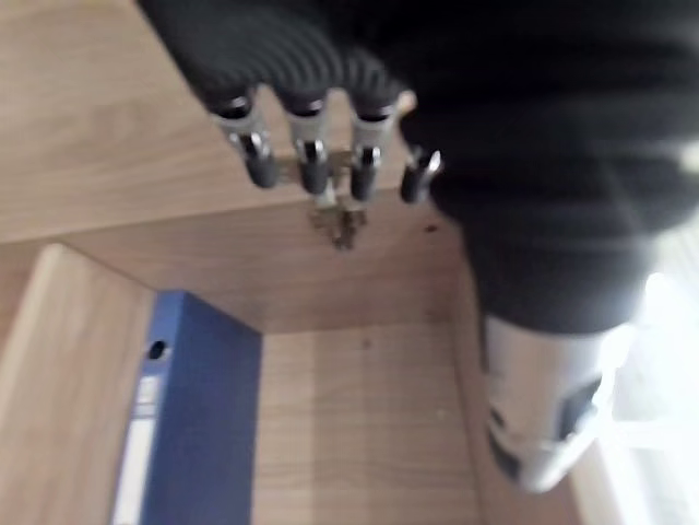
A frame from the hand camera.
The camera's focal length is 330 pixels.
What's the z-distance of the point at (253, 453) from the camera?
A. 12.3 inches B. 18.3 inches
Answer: B.
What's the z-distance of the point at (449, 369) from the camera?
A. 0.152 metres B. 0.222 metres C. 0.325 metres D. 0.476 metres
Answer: D.
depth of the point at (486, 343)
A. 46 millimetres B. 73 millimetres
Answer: B.
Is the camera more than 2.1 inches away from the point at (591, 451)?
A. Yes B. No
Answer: A.
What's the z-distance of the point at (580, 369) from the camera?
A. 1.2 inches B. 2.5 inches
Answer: B.
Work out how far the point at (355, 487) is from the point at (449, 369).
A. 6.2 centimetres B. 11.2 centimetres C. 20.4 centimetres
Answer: C.
